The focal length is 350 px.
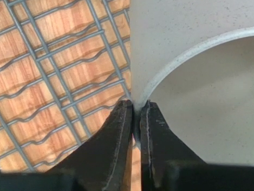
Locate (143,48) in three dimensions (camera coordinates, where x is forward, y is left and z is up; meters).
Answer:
(0.140, -0.007, 0.019)

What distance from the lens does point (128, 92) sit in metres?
0.382

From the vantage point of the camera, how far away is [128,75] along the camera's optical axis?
380 millimetres

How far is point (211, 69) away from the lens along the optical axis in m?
0.202

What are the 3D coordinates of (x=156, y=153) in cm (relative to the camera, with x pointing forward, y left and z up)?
(8.8, -0.7, -1.4)

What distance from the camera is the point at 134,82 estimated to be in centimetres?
13.9

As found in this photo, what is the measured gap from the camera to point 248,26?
113 mm

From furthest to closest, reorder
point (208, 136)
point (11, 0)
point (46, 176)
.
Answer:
point (11, 0) → point (208, 136) → point (46, 176)

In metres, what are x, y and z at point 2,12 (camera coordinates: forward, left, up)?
(0.321, 0.115, 0.077)

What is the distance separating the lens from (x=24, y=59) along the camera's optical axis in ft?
1.128

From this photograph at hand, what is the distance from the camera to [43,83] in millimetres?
358

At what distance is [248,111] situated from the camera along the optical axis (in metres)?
0.183

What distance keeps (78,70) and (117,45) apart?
0.160ft

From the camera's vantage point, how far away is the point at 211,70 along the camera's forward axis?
0.661 ft

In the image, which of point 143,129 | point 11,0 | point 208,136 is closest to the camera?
point 143,129

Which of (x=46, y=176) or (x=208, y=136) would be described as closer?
(x=46, y=176)

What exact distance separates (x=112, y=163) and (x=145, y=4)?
0.323 feet

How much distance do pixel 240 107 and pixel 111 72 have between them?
0.678 feet

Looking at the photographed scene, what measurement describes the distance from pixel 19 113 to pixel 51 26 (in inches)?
3.78

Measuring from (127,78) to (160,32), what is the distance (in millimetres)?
249

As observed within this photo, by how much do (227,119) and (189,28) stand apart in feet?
0.261

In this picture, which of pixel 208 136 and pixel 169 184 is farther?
pixel 208 136
